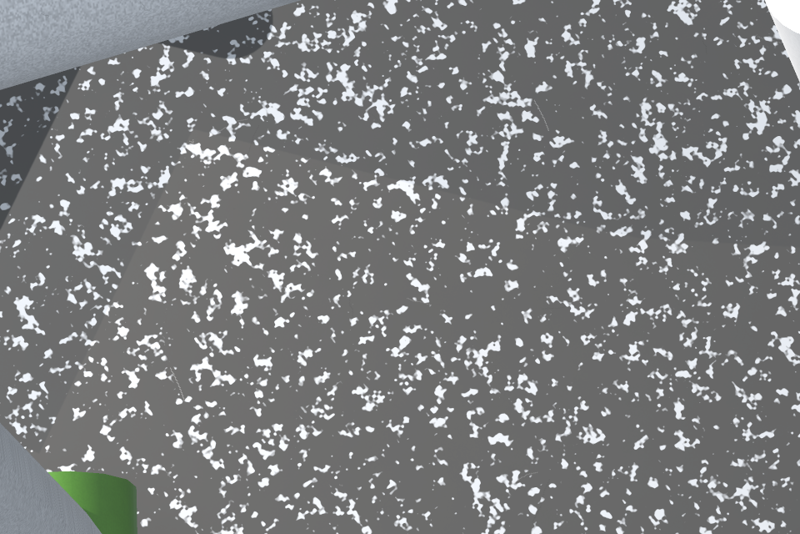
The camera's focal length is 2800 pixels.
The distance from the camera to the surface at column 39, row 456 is 1.193 m.
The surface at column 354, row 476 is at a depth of 1.198 m.
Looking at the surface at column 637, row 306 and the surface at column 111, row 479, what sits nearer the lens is the surface at column 111, row 479.
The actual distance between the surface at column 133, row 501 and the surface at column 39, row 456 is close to 0.128 m.
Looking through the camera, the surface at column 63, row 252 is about 1.222 m away.
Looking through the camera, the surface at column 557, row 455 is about 1.206 m away.
